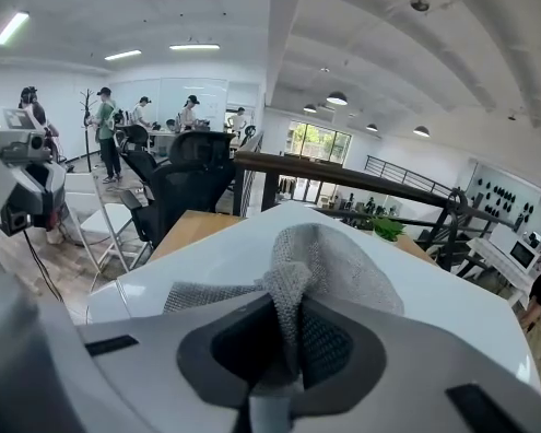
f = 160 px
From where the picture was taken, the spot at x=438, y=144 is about 366.1 centimetres away.
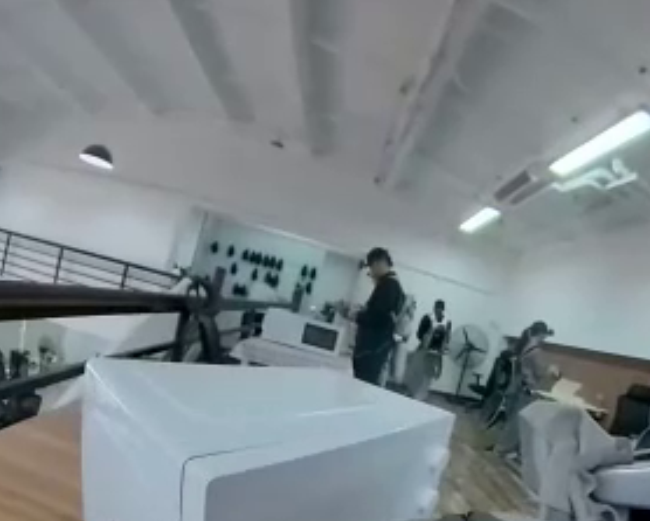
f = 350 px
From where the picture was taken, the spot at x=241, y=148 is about 638.7 centimetres away.
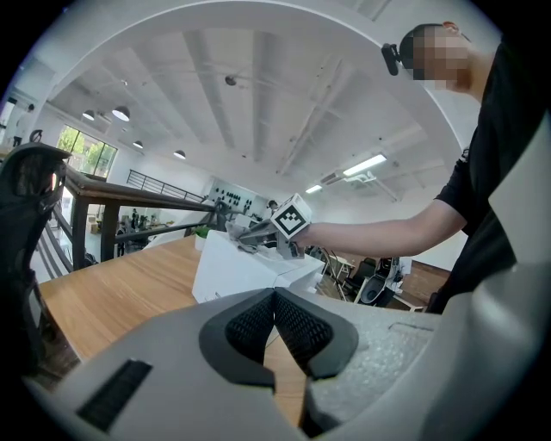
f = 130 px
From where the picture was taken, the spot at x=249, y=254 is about 30.9 centimetres away.
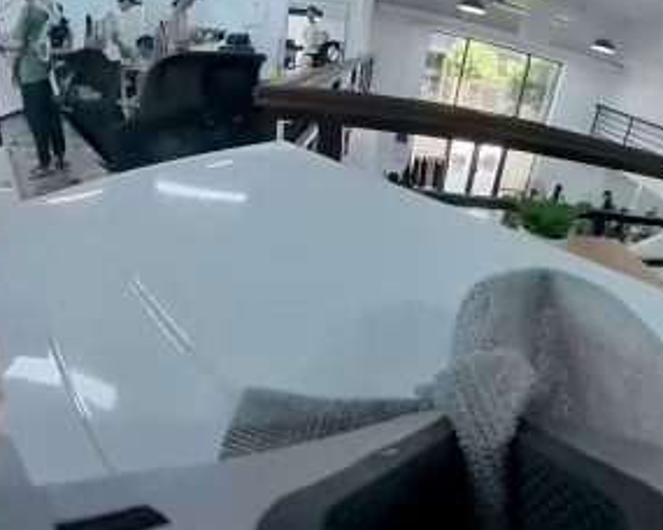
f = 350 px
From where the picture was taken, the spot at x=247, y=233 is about 25.8 centimetres away.
